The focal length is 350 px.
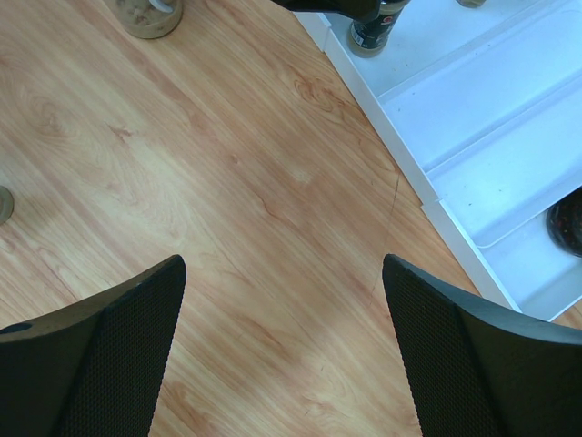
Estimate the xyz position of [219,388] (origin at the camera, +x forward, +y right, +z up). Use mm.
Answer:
(318, -61, -156)

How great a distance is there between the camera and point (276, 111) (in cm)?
34.3

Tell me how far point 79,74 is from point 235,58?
0.501 ft

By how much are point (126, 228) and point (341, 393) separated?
0.25 meters

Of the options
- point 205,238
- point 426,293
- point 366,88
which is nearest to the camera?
point 426,293

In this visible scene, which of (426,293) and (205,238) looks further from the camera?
(205,238)

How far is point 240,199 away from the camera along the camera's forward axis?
33.4cm

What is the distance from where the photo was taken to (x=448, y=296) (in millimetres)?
96

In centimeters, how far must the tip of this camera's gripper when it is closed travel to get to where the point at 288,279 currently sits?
18.4

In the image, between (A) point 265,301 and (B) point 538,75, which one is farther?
(B) point 538,75

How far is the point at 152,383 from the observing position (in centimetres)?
11.2

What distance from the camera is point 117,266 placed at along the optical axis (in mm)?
324

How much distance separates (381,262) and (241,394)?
0.18 m

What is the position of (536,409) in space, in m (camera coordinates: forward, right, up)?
(0.062, 0.044, -0.034)

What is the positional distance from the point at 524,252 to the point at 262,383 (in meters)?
0.28

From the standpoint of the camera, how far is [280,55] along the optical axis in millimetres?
348

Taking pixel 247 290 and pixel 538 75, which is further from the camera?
pixel 538 75

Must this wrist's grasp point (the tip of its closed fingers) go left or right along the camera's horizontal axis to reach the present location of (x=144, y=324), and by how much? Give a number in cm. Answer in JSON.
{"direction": "left", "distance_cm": 4.2}

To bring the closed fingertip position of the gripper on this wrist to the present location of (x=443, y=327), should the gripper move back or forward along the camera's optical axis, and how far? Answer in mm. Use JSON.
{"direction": "back", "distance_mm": 56}

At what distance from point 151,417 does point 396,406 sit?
27.9 cm

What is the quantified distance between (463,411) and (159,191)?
1.002 feet

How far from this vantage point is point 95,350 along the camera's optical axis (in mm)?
80

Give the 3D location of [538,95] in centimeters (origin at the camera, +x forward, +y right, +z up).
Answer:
(34.8, 25.2, 12.2)

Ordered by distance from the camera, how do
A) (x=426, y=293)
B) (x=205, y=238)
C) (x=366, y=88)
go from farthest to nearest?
(x=205, y=238) → (x=366, y=88) → (x=426, y=293)

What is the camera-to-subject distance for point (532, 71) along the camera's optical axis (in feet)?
1.15

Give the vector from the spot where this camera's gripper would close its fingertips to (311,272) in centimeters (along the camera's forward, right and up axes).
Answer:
(18.1, 2.4, -3.2)

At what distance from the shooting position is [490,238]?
31.0 centimetres
